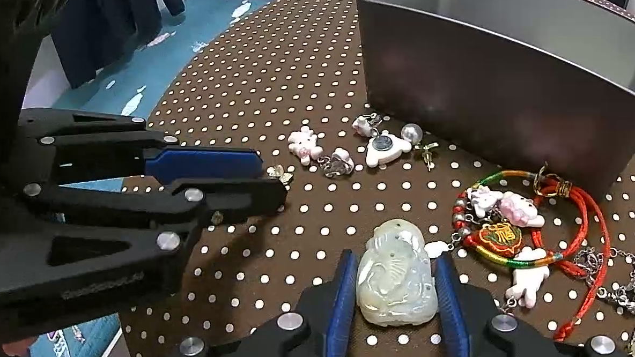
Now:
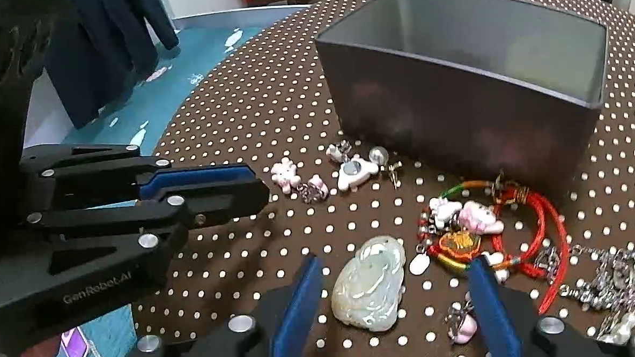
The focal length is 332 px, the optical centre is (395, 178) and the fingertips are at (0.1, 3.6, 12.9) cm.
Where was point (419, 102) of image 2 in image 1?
[461, 78]
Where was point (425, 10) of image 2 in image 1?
out of view
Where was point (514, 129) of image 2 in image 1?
[561, 119]
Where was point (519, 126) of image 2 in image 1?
[568, 115]
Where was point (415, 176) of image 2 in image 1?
[450, 159]
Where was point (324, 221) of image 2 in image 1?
[348, 199]
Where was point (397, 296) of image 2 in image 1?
[429, 289]
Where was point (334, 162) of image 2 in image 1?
[361, 136]
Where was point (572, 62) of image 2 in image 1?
[617, 60]
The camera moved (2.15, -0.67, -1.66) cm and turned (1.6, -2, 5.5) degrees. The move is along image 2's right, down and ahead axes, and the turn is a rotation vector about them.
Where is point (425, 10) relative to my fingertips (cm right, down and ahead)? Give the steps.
In image 1: out of view, so can't triangulate
Depth ≈ 21.1 cm
Right of the camera ≈ 2.1 cm
Down from the camera ≈ -11.8 cm
From the fingertips = (right, down, depth) - fingertips = (2.1, -11.8, 21.1) - (0.1, 3.6, 12.9) = (2.0, -15.4, 8.2) cm
Between the fingers? no
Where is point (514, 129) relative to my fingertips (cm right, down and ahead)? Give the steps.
In image 1: (561, 119)
Lens distortion: too large to triangulate
Depth ≈ 13.3 cm
Right of the camera ≈ 5.0 cm
Down from the camera ≈ -2.1 cm
From the fingertips = (right, down, depth) - fingertips = (5.0, -2.1, 13.3) - (0.1, 3.6, 12.9) = (4.9, -5.7, 0.4) cm
Between the fingers? no
